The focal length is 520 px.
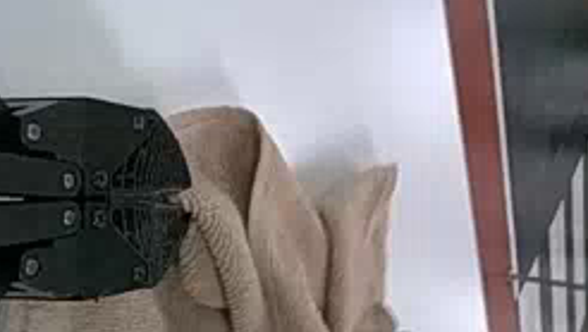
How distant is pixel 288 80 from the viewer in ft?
1.07

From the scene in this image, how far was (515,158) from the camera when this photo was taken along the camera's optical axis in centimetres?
336.3

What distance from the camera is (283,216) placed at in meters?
0.29

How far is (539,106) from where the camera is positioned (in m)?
3.77

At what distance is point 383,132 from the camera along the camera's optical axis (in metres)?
0.42

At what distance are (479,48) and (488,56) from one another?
0.15m

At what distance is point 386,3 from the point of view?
41.2cm

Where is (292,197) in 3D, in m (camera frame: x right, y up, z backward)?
(0.000, -0.018, -0.295)

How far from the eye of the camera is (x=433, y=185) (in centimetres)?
49.4

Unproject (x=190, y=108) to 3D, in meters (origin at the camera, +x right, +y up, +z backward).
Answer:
(-0.051, 0.028, -0.272)

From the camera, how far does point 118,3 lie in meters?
0.24

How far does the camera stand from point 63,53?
0.22 meters

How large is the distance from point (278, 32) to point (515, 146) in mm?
3384

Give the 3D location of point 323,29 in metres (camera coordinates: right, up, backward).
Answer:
(0.021, 0.091, -0.353)

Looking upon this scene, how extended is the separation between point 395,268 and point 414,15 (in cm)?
22.2

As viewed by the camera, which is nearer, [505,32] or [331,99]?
[331,99]

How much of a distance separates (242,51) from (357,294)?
157mm

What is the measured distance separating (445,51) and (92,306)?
0.40m

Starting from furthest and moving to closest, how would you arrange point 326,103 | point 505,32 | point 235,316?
point 505,32, point 326,103, point 235,316

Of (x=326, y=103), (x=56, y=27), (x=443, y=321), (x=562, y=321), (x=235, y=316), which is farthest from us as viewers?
(x=562, y=321)

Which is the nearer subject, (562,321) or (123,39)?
(123,39)

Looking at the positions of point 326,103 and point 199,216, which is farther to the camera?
point 326,103

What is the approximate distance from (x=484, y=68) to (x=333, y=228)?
2.79 meters
